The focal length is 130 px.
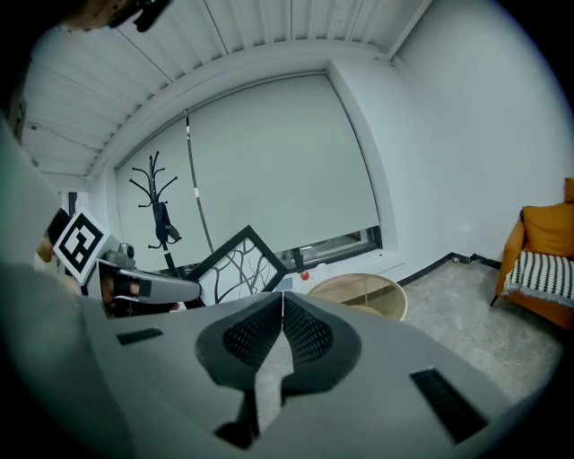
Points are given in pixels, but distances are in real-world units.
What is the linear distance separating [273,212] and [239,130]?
909 mm

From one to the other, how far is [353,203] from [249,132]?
1208 millimetres

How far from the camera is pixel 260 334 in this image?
2.90 inches

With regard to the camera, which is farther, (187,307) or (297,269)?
(297,269)

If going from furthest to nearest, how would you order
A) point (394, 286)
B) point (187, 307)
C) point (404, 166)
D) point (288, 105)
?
point (288, 105)
point (404, 166)
point (394, 286)
point (187, 307)

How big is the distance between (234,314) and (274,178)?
3.984 feet

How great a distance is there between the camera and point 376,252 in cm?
124.4

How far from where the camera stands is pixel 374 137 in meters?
0.925

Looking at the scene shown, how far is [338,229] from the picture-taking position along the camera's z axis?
1203 mm

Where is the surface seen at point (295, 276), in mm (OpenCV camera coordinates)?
(83, 471, 1266)

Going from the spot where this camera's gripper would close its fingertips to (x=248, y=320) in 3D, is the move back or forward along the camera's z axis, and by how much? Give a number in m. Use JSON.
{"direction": "back", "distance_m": 0.041}

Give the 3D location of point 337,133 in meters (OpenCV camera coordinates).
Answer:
(0.494, -0.925, 1.120)

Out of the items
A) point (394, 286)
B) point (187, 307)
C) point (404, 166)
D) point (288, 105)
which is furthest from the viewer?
point (288, 105)

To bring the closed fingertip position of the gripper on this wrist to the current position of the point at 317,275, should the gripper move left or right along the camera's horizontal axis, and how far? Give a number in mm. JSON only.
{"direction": "right", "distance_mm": 273}

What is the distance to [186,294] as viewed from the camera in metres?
0.136

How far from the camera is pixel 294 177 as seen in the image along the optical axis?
1.170m

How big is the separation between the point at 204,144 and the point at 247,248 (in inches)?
59.80

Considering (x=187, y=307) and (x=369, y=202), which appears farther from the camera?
(x=369, y=202)

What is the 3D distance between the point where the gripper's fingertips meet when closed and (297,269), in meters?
1.262

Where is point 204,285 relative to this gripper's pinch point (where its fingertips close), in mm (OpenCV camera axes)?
(-109, 28, 60)

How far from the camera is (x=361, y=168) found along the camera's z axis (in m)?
1.147

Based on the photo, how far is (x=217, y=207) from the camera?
3.965ft

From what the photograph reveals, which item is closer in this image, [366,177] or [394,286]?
[394,286]

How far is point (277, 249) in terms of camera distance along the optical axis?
1231mm

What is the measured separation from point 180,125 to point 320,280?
227.4 centimetres

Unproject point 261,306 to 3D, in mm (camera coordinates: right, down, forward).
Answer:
(-16, 50, 79)

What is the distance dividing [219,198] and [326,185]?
3.322ft
